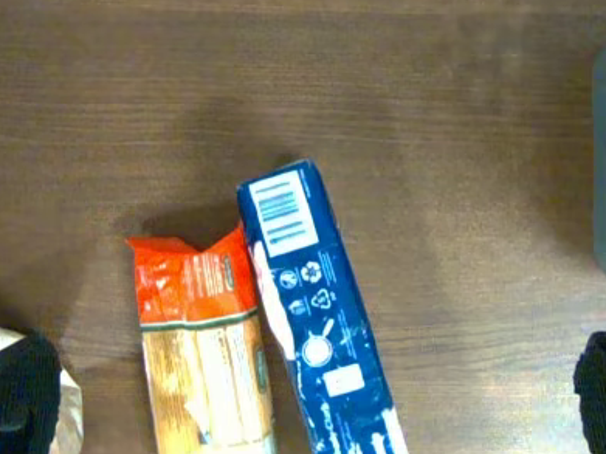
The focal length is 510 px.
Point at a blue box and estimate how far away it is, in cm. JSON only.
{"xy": [310, 309], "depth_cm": 29.9}
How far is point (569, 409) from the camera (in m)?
0.37
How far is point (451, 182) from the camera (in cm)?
38.5
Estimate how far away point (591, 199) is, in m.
0.39
